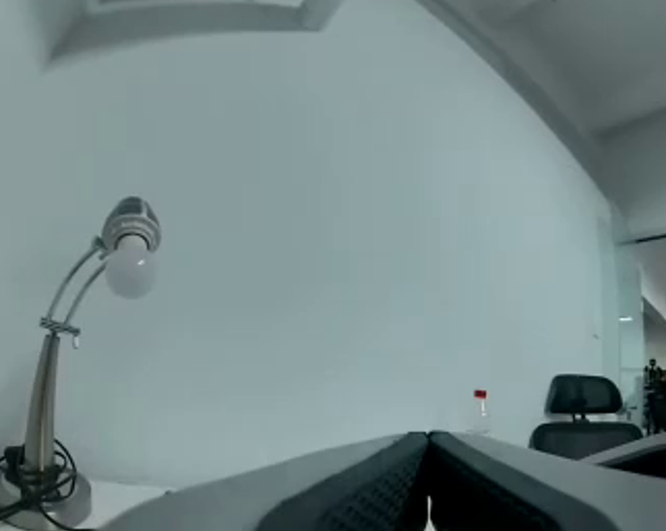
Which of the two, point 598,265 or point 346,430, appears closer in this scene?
point 346,430

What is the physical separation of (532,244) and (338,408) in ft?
3.196

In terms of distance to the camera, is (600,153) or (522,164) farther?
(600,153)

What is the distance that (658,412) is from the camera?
1667 millimetres

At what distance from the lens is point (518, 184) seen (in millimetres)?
1085

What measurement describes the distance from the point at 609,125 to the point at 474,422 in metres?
2.951

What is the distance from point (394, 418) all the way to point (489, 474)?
70.3 cm

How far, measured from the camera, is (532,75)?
1647 mm

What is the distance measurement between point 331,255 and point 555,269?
41.12 inches

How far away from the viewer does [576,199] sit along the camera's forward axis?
1.352m

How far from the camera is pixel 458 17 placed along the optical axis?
1.350 metres

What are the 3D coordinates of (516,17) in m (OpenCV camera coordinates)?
(1.100, -1.727, 1.553)

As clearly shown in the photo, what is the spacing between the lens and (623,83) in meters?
1.574

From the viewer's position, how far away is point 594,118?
1970 mm

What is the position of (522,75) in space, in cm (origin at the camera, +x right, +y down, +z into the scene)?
(112.4, -126.1, 158.0)

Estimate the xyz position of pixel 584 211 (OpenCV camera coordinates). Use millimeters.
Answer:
(1396, -335, 1384)

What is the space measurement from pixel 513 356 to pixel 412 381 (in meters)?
0.453

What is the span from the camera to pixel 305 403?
2.028ft

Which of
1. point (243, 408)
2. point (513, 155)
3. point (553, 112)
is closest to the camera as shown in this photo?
point (243, 408)

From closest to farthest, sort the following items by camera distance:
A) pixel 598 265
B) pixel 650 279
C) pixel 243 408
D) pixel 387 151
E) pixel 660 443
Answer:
pixel 660 443, pixel 243 408, pixel 387 151, pixel 598 265, pixel 650 279

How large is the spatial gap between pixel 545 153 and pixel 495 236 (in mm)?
719

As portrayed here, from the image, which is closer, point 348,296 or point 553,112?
point 348,296

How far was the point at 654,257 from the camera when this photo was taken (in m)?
2.665
